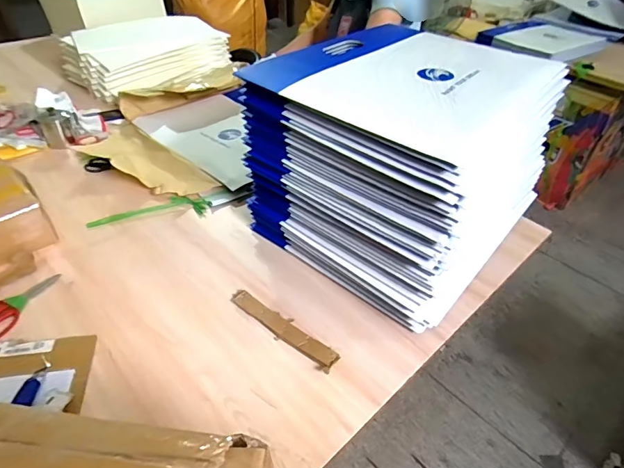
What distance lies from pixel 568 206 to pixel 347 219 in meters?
2.091

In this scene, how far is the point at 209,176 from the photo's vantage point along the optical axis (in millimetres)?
1117

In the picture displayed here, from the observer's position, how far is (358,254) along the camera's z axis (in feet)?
2.639

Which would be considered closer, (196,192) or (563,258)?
(196,192)

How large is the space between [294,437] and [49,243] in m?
0.684

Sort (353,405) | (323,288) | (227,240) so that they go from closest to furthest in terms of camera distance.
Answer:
(353,405) < (323,288) < (227,240)

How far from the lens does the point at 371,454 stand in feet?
4.485

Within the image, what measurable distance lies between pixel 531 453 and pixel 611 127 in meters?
1.685

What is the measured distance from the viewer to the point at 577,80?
183.8 cm

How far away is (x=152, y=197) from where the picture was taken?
107.2 centimetres

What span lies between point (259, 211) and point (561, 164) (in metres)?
1.977

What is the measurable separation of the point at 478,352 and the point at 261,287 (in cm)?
121.3

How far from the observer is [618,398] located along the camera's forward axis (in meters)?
1.492

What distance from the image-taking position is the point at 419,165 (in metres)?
0.631

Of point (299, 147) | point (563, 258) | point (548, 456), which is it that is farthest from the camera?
point (563, 258)

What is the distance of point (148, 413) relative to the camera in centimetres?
65.4

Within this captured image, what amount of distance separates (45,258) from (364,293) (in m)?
0.675

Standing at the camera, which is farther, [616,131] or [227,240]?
[616,131]

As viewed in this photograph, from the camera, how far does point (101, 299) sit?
819 millimetres

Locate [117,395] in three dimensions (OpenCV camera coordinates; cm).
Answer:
(-31.0, 25.9, 67.4)

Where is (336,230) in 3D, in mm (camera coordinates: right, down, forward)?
(49, -7, 818)

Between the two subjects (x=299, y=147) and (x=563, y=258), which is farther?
(x=563, y=258)

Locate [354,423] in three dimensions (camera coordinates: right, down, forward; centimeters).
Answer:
(6.8, 30.1, 64.9)
